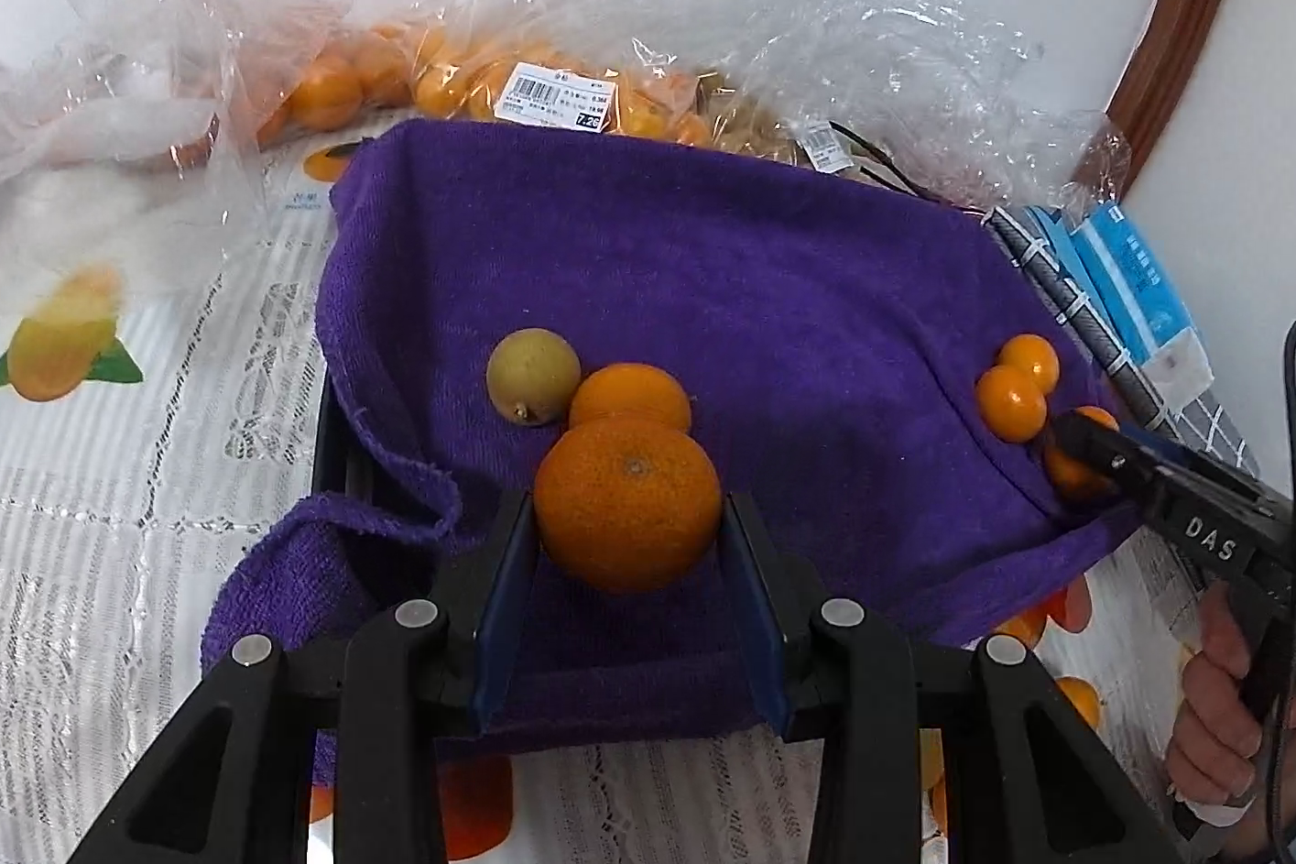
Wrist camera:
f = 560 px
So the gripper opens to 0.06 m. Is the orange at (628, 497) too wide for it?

No

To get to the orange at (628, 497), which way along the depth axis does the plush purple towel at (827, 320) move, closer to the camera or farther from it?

Closer

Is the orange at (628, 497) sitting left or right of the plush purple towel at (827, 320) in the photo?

Left

